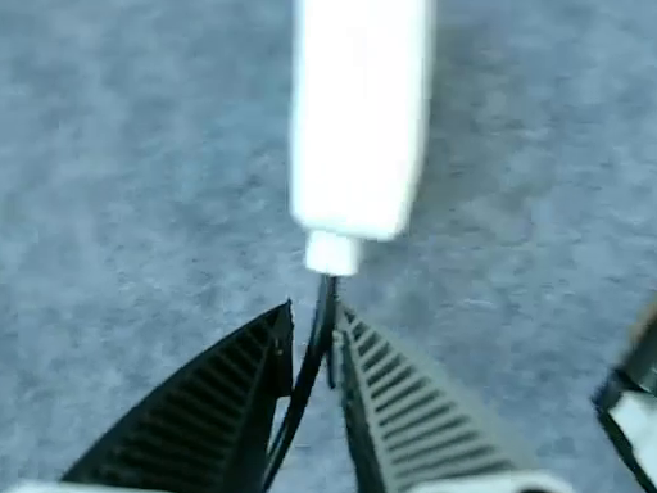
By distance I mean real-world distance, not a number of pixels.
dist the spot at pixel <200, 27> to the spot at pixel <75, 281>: 8.5 cm
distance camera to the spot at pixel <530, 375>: 20.0 cm
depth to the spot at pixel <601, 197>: 17.5 cm
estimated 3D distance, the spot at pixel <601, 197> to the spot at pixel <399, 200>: 8.7 cm
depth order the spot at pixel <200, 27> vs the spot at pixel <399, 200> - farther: The spot at pixel <200, 27>
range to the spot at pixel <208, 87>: 15.9 cm
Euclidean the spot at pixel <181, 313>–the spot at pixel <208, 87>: 7.1 cm
